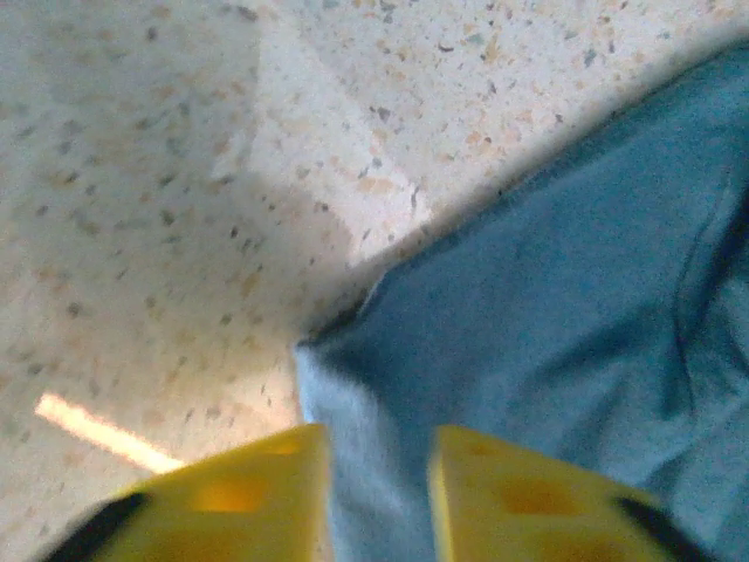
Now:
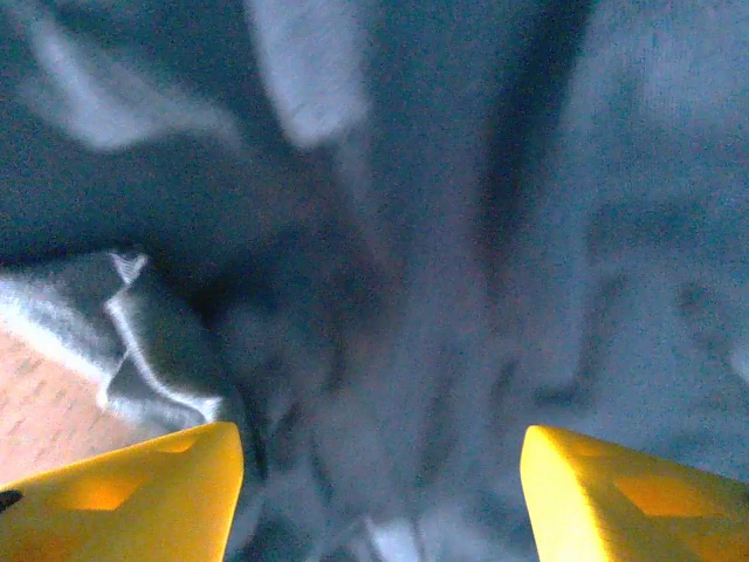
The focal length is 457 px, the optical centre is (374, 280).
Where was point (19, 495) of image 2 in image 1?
on the gripper
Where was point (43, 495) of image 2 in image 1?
on the gripper
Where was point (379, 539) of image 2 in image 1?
out of view
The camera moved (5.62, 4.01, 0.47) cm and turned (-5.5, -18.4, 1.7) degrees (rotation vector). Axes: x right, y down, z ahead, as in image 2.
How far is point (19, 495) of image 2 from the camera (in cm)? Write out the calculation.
In image 1: it moves with the camera, so can't triangulate
Depth by eye ≈ 6.3 cm
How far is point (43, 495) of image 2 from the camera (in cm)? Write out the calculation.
In image 1: it moves with the camera, so can't triangulate
Depth by eye ≈ 6.3 cm
